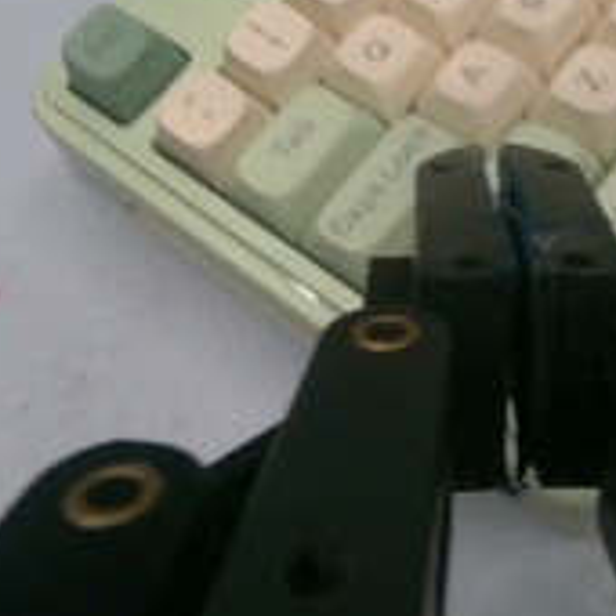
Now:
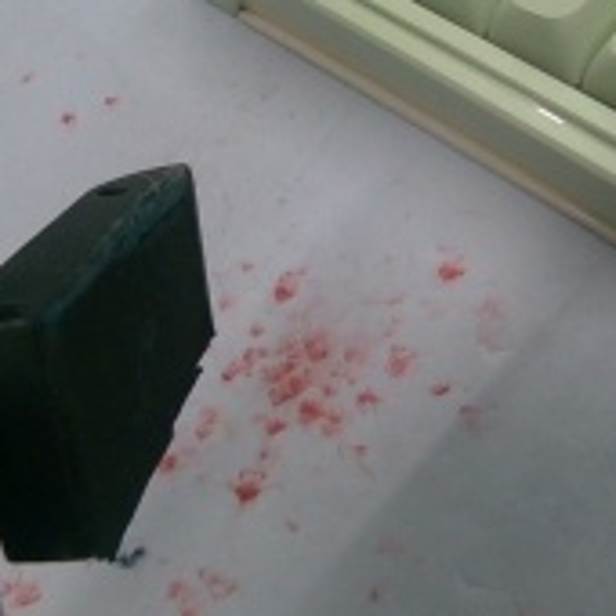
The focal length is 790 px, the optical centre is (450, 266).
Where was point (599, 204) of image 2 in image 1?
hidden
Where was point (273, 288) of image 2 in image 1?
hidden
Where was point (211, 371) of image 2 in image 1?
hidden
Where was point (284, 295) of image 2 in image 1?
hidden
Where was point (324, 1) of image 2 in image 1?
[220, 248]
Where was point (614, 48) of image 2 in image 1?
hidden
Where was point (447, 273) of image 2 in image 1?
hidden
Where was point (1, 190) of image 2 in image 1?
out of view
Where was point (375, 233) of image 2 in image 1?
hidden
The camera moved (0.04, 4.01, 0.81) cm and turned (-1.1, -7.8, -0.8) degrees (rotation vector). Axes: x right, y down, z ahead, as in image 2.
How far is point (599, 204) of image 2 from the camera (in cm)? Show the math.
Same point in image 1: hidden, so can't triangulate
Estimated depth: about 12.0 cm
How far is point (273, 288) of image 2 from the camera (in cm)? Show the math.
Same point in image 1: hidden, so can't triangulate
Estimated depth: about 14.8 cm
